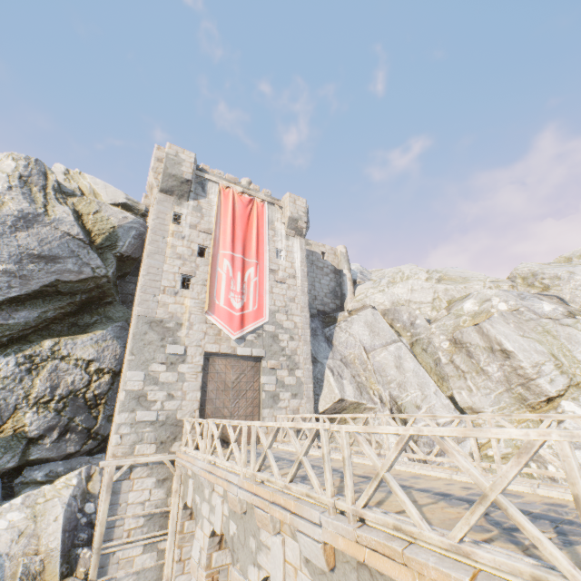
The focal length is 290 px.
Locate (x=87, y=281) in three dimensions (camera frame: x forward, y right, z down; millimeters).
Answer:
(12875, -8992, -382)

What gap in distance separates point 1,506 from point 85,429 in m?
2.83

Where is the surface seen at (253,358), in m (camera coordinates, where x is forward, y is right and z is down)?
(14.66, -1.86, 3.41)

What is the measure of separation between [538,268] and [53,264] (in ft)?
98.1

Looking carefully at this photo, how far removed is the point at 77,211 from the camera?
14.6m

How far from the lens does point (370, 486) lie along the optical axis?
3.62m

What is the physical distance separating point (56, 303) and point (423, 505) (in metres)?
14.2

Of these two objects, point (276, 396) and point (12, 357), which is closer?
point (12, 357)

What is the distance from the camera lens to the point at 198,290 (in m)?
14.1

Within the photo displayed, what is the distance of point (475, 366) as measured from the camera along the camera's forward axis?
1781 cm

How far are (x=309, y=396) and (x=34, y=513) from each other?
1114cm

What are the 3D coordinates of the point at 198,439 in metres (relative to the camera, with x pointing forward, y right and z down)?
(9.48, -3.01, 4.87)

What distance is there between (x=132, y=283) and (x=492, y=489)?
16.5 meters

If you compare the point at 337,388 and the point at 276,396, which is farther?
the point at 337,388

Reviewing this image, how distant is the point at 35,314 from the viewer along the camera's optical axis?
11.2m

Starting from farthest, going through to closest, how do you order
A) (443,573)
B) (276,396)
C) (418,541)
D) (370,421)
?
(276,396) → (370,421) → (418,541) → (443,573)

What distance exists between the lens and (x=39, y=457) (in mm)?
10117

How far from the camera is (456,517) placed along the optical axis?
407cm

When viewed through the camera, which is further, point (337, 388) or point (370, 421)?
point (337, 388)

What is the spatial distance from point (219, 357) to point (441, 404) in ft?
41.7

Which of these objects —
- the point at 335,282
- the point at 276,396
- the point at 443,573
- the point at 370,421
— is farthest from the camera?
the point at 335,282

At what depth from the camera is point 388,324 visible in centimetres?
2148

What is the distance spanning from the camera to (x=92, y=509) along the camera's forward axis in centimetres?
1046
